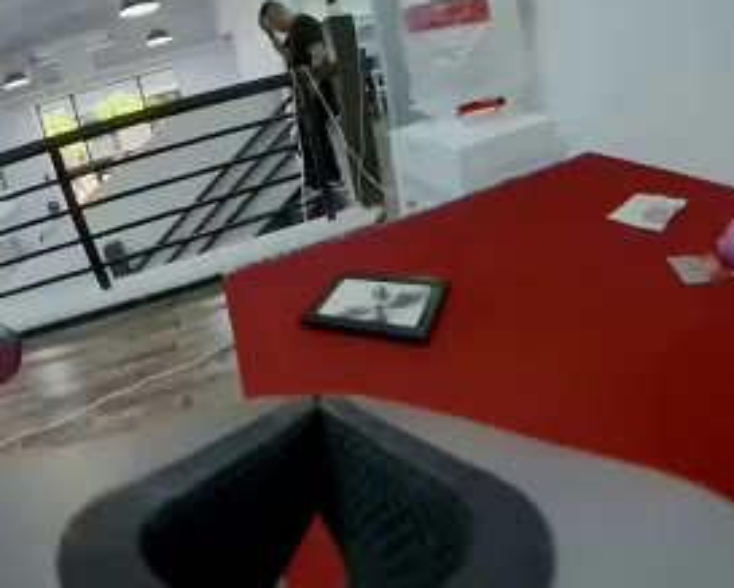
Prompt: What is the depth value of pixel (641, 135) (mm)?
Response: Pixel (641, 135) sits about 690 millimetres away.

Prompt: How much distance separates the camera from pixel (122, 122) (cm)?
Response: Looks like 195.1 centimetres.

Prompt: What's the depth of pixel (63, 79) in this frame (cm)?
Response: Pixel (63, 79) sits about 367.6 centimetres away.

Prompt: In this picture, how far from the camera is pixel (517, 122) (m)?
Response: Pixel (517, 122) sits about 0.813 metres away.

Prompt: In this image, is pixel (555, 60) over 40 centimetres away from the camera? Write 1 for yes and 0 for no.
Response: 1

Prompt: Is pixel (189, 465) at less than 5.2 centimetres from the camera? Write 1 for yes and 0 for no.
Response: 0

